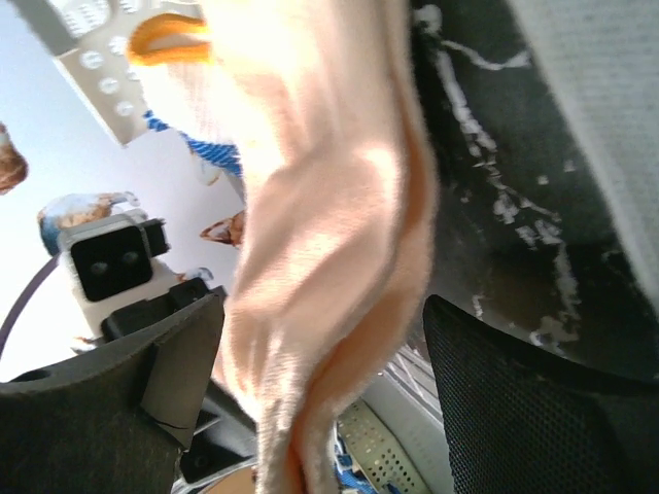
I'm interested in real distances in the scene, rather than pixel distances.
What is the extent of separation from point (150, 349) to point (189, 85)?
146 mm

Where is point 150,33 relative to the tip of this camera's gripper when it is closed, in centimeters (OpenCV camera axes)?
(-7.5, -11.4, 2.4)

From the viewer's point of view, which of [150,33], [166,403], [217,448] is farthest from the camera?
[217,448]

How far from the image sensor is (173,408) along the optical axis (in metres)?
0.104

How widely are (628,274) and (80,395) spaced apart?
106 millimetres

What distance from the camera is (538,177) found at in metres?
0.089

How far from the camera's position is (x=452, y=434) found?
11.6 cm

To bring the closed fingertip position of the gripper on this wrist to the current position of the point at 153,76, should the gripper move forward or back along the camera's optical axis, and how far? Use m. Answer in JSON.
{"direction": "forward", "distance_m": 0.036}

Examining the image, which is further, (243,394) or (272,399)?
(243,394)

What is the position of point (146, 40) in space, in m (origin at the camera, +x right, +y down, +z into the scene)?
(-0.080, -0.092, 0.174)

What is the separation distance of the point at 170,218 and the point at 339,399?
0.707 meters

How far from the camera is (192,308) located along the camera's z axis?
0.128 m

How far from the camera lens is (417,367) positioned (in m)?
0.296

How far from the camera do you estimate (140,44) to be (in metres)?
0.174

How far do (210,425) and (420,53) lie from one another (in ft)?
0.582

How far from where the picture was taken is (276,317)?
0.414ft

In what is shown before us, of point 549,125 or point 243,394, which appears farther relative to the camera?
point 243,394

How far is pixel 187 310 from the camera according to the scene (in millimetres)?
125

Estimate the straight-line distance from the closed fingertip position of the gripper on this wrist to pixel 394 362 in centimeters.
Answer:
23.6

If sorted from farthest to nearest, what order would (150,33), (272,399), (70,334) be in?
(70,334)
(150,33)
(272,399)

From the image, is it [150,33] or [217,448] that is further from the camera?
[217,448]

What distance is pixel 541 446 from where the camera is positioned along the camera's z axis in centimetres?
7.0

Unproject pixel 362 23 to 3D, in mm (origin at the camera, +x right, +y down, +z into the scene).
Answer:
(7, -52, 91)

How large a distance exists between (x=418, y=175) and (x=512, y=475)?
6.8 centimetres

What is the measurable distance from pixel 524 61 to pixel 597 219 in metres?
0.035

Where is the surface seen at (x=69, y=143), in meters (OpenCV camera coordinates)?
(-0.449, -0.186, 0.688)

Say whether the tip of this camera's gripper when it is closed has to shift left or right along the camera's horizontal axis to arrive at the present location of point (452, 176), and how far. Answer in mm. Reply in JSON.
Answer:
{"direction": "right", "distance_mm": 38}
